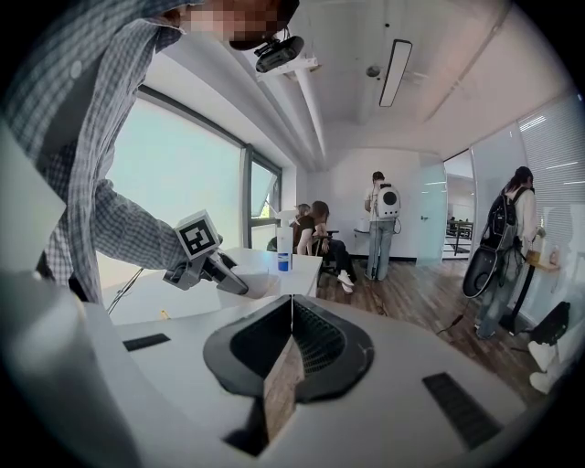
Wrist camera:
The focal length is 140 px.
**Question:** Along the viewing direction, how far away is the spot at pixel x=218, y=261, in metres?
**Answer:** Approximately 0.261 metres

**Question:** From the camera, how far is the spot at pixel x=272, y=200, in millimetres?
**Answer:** Approximately 2378 millimetres

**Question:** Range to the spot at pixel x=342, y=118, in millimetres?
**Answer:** Approximately 2630 millimetres

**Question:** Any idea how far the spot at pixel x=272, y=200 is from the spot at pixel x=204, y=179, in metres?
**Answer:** Approximately 1.407 metres

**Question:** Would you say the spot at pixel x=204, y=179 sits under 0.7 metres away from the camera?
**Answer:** No

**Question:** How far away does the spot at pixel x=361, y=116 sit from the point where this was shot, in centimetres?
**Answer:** Approximately 241.3 centimetres

